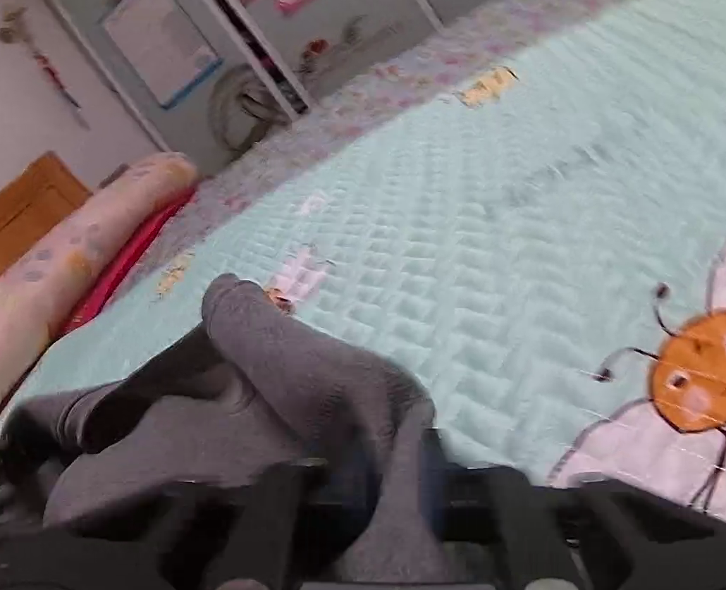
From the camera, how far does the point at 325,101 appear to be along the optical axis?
136.9 centimetres

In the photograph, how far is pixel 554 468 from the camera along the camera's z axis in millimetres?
169

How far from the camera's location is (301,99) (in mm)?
2296

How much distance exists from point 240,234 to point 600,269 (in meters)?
0.604

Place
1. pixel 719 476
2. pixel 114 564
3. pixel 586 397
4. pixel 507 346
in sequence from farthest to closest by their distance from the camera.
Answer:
1. pixel 507 346
2. pixel 586 397
3. pixel 719 476
4. pixel 114 564

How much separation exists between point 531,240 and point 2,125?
2.280m

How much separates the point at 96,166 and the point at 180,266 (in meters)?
1.688

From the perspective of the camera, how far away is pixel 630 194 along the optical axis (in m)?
0.259

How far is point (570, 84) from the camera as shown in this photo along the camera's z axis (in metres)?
0.441

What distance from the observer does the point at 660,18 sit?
44.6 centimetres

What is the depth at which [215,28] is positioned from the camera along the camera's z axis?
2.136m

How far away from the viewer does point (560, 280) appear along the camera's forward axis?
246 mm

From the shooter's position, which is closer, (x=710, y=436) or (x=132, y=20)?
(x=710, y=436)

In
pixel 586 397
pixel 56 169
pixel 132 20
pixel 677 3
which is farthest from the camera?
pixel 132 20

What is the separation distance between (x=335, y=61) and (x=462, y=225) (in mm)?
2072

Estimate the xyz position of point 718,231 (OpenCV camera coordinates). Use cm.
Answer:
(15.9, -3.1, 19.7)

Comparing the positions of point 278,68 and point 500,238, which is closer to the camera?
point 500,238

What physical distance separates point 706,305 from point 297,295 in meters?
0.330

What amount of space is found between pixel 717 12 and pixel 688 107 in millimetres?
216

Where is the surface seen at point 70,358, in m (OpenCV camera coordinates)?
(-0.570, 0.116, 0.905)

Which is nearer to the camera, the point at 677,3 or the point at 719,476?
the point at 719,476

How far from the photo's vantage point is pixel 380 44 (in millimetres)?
2094

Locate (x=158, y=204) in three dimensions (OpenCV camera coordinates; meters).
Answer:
(-0.638, -0.285, 1.536)
